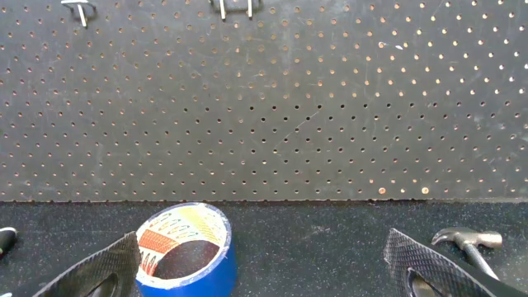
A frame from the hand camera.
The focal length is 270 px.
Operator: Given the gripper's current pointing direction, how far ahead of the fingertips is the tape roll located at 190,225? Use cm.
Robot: ~12.9 centimeters.
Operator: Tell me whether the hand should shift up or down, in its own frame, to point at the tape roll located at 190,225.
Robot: Down.
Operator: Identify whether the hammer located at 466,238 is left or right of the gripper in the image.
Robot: Right.
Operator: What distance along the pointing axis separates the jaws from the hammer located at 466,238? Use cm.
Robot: ~12.0 centimeters.
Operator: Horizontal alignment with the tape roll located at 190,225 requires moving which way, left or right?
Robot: Left.
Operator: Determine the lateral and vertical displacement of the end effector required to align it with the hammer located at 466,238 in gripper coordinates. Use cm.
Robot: Right: 19.6 centimeters, down: 12.5 centimeters.
